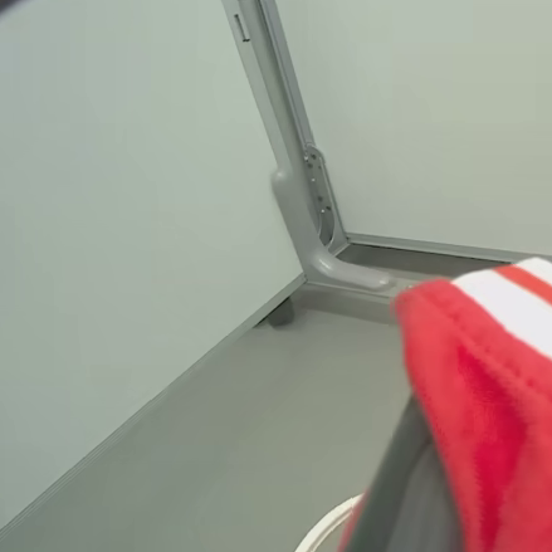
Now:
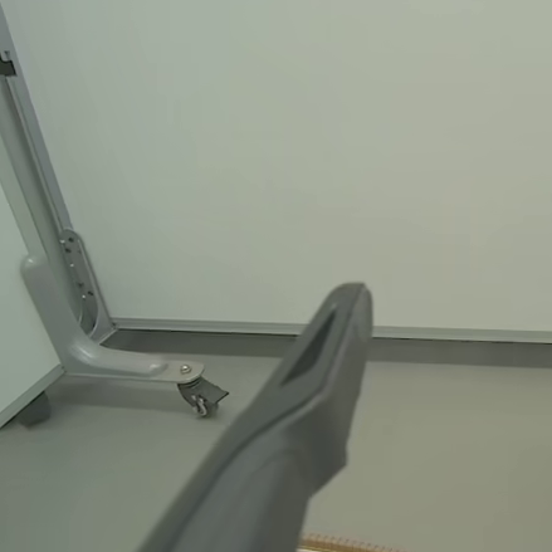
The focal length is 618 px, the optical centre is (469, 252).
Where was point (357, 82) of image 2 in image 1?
out of view
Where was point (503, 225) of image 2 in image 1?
out of view
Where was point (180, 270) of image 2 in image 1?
[406, 191]
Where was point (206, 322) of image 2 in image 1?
[428, 242]
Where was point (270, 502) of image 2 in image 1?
on the gripper
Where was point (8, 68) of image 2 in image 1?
out of view
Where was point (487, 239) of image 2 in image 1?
out of view
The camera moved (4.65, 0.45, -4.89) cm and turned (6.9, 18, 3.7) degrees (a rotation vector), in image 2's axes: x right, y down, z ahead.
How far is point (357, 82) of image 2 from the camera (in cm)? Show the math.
Same point in image 1: out of view, so can't triangulate
Depth by eye ≈ 78.8 cm
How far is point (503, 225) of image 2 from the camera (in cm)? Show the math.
Same point in image 1: out of view, so can't triangulate
Depth by eye ≈ 84.5 cm
